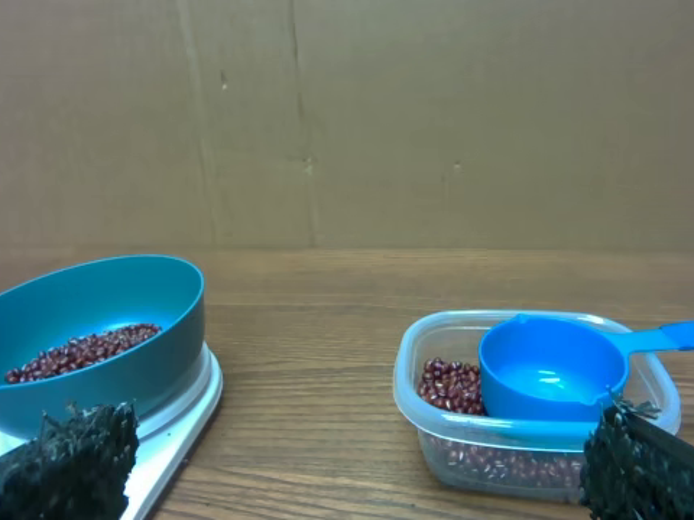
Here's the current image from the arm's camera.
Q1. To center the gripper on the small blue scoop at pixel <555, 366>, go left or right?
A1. right

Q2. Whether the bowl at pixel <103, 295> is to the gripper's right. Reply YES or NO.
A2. NO

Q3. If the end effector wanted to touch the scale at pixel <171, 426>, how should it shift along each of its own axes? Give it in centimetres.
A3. 13.8 to the left, 17.2 down and 17.5 forward

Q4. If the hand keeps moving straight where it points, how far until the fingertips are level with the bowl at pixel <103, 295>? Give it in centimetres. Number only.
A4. 27.7

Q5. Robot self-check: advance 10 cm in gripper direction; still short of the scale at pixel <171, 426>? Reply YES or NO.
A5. YES

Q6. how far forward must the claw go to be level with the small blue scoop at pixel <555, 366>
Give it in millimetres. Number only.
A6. 196

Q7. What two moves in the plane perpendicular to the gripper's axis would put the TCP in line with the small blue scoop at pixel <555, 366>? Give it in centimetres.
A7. 13.1 to the right and 13.4 down

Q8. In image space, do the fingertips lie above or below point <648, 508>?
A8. above

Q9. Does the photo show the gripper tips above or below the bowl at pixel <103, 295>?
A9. below

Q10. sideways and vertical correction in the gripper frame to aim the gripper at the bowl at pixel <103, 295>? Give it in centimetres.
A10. 22.8 to the left and 12.4 down

